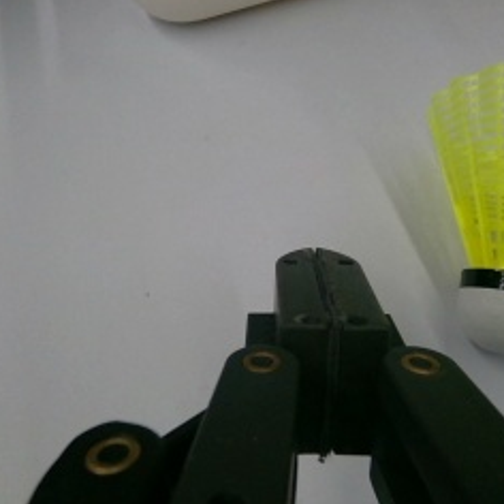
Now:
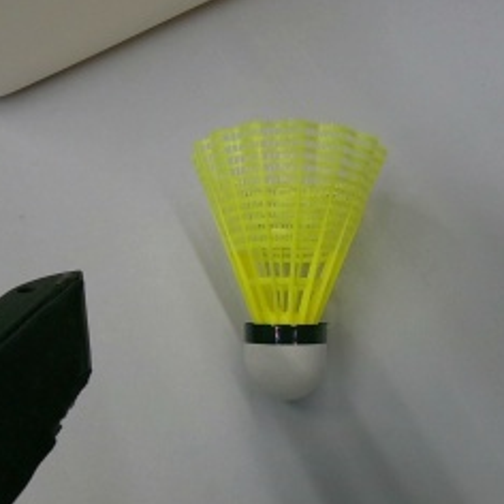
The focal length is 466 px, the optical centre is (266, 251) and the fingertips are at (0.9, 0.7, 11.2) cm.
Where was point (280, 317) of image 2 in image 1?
out of view
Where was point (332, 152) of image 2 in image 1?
out of view
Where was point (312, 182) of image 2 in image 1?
out of view
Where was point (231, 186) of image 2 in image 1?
[497, 125]
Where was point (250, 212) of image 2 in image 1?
out of view
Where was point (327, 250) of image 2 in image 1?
out of view
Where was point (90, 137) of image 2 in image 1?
[279, 74]
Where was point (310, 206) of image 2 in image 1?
out of view
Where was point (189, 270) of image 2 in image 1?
[383, 214]
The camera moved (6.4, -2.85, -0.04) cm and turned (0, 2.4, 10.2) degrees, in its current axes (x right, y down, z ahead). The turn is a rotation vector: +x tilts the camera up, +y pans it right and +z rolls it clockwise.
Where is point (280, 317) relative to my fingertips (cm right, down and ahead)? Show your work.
Match in image 1: out of view, so can't triangulate
Estimated depth ≈ 14.1 cm
Right of the camera = (x − centre x) × depth ÷ focal length = (280 − 266) × 14.1 ÷ 466 = 0.4 cm
Down from the camera = (y − centre y) × depth ÷ focal length = (317 − 251) × 14.1 ÷ 466 = 2.0 cm
Offset = (right, down, depth) − fingertips = (0.4, 2.0, 14.1) − (0.9, 0.7, 11.2) = (-0.5, 1.3, 2.9) cm
Would the fingertips close on that exact spot? no
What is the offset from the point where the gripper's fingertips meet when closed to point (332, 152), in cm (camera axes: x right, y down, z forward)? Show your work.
Match in image 1: out of view, so can't triangulate
Estimated depth ≈ 13.0 cm
Right of the camera = (x − centre x) × depth ÷ focal length = (332 − 266) × 13.0 ÷ 466 = 1.8 cm
Down from the camera = (y − centre y) × depth ÷ focal length = (152 − 251) × 13.0 ÷ 466 = -2.8 cm
Offset = (right, down, depth) − fingertips = (1.8, -2.8, 13.0) − (0.9, 0.7, 11.2) = (0.9, -3.5, 1.8) cm
Would the fingertips close on that exact spot? no
